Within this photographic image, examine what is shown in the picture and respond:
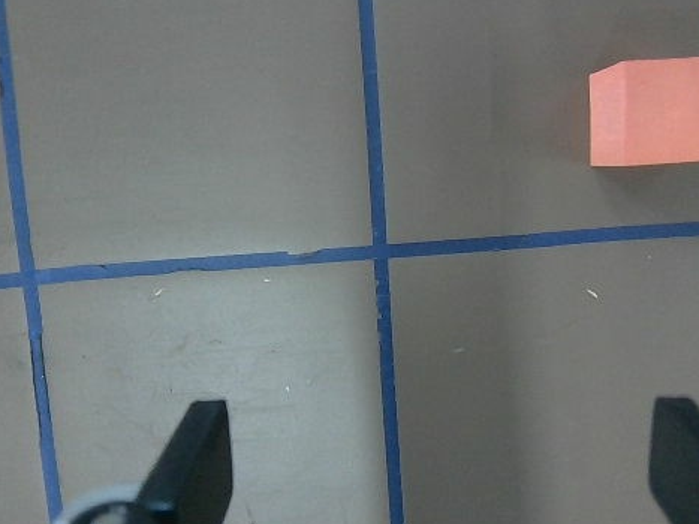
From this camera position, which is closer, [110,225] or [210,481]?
[210,481]

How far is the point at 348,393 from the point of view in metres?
0.50

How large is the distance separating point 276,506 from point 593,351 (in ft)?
0.83

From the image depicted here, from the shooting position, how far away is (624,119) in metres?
0.41

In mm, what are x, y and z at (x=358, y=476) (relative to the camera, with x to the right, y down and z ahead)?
(7, 154, 506)

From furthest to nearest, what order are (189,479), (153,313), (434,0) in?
(153,313), (434,0), (189,479)

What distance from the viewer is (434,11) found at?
461 mm

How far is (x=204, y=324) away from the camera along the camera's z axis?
0.49 meters

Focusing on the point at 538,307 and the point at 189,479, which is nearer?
the point at 189,479

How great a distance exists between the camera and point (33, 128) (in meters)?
0.47

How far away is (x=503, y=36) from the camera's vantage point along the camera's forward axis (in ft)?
1.52

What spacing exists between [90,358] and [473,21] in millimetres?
348

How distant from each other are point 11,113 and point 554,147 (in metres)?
0.36

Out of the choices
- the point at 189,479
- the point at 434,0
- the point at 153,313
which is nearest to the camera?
the point at 189,479

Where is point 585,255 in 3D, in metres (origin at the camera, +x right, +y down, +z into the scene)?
(0.166, -0.005, 0.483)

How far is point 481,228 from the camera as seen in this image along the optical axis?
481 millimetres

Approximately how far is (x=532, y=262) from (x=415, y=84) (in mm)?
147

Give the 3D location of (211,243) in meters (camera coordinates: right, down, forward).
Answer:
(-0.094, -0.013, 0.484)

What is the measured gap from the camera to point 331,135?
473 millimetres

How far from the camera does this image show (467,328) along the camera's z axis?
49.0cm

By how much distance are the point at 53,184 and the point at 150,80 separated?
0.10 meters

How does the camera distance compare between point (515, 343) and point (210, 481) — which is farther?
point (515, 343)

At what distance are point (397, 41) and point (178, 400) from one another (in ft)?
0.95
